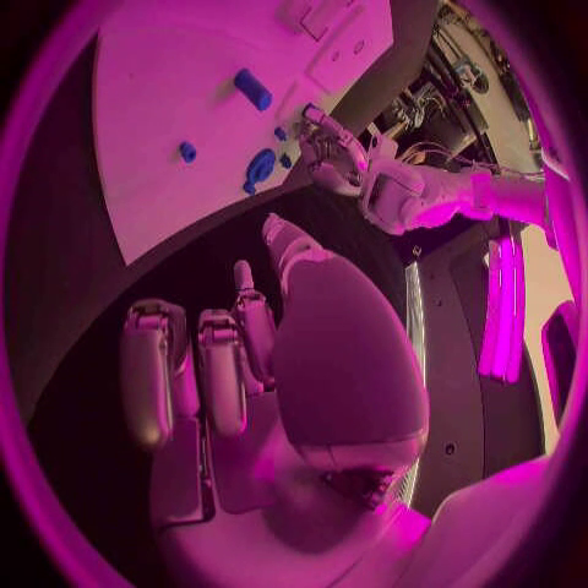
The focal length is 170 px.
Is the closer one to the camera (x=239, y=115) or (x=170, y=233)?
(x=239, y=115)

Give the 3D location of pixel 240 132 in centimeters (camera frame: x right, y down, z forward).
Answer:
(-6.1, -16.1, 16.3)

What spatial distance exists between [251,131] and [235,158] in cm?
3.9

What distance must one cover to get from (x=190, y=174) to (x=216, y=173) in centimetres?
4.7

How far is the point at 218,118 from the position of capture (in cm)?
11.8

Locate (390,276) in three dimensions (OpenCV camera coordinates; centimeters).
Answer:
(115.2, -16.1, 167.9)

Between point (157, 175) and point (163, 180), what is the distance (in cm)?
1.2

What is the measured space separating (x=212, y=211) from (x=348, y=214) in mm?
1487

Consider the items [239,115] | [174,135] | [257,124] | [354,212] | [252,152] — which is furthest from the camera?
[354,212]

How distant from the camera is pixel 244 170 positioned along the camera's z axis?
242 mm

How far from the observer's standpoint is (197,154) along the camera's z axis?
0.451ft

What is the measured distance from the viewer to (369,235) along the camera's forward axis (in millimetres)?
1624

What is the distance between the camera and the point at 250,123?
16.1 centimetres

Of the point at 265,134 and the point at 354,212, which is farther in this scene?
the point at 354,212

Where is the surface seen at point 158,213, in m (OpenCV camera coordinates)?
(-0.158, -0.077, 0.152)

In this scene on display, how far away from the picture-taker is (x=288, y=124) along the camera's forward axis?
214mm

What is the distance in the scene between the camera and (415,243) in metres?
1.98

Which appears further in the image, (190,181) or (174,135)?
(190,181)

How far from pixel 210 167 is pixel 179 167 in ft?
0.17

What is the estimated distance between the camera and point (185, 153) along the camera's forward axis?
0.359ft

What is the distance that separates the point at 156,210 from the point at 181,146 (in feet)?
0.24

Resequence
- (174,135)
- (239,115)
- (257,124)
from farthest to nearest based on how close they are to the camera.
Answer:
1. (257,124)
2. (239,115)
3. (174,135)

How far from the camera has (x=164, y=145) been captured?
0.09m
